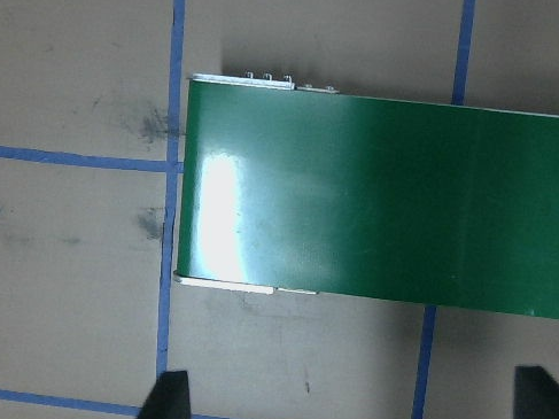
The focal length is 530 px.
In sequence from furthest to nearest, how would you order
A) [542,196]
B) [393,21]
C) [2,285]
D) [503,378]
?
[2,285]
[503,378]
[393,21]
[542,196]

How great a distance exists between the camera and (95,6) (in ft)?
1.513

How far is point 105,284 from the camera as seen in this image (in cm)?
50.6

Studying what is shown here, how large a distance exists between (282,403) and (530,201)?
0.951ft

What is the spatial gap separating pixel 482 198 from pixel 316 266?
133 mm

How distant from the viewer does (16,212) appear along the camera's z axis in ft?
1.654

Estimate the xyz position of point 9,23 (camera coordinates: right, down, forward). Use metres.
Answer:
(-0.237, -0.164, 0.473)

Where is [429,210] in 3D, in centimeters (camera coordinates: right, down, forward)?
(11.1, 0.1, 38.7)

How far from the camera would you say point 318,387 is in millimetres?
500

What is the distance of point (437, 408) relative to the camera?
49.0cm

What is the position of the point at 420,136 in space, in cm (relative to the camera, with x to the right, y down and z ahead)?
(10.3, -5.3, 38.0)

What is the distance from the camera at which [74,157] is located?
19.22 inches

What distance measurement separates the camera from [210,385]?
512mm

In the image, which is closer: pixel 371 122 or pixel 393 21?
pixel 371 122

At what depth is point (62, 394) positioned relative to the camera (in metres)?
0.532

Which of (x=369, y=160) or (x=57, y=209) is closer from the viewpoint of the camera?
(x=369, y=160)

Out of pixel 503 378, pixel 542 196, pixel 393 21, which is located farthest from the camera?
pixel 503 378

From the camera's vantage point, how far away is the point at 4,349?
53.1cm

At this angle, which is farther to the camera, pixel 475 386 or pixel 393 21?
pixel 475 386

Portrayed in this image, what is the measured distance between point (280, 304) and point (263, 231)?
4.36 inches

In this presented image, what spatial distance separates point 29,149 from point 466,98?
39.0 cm

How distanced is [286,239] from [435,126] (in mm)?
138

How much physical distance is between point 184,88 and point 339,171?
0.546 ft
